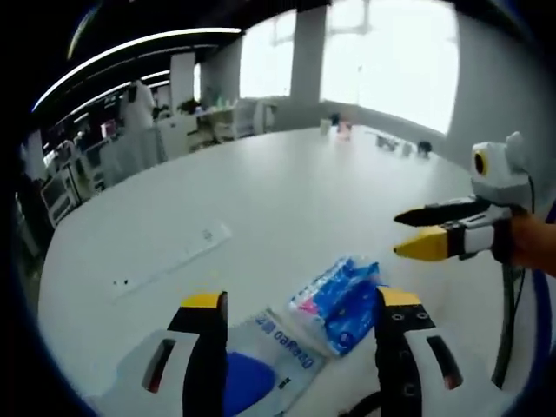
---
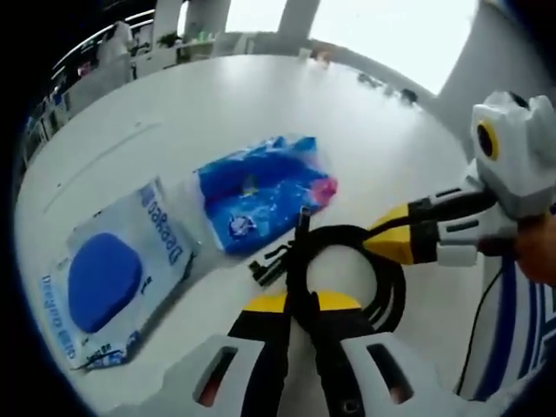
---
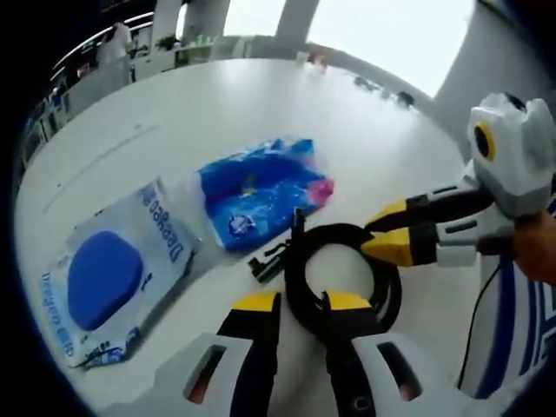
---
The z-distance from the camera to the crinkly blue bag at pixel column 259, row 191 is 166 mm.
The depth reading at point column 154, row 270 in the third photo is 103 mm.
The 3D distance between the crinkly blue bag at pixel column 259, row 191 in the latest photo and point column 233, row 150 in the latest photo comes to 87 mm.
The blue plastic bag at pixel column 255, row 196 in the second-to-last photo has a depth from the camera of 156 mm.
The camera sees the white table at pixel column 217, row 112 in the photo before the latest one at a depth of 251 mm.
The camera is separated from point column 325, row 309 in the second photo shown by 81 mm.
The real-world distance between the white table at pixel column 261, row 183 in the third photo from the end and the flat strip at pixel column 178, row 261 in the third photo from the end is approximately 303 mm.
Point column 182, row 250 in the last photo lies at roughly 110 mm from the camera.
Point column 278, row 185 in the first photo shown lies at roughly 492 mm from the camera.
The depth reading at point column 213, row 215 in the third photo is 134 mm.
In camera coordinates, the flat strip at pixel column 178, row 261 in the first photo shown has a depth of 271 mm.
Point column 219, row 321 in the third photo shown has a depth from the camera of 107 mm.
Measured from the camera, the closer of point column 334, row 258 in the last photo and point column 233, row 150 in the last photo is point column 334, row 258 in the last photo.
